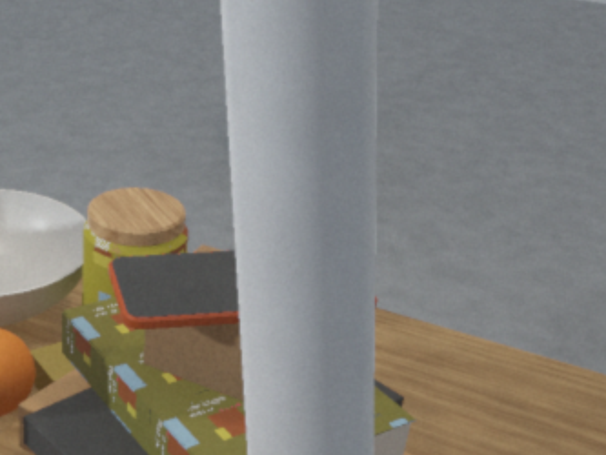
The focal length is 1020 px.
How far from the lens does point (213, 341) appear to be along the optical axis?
2.023ft

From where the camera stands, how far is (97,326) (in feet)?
2.226

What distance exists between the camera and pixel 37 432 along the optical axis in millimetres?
631

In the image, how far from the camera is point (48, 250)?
0.942m

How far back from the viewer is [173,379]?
0.637 metres

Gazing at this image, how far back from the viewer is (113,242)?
785mm

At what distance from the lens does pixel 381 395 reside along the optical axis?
0.652m

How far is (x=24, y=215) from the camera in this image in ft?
3.137
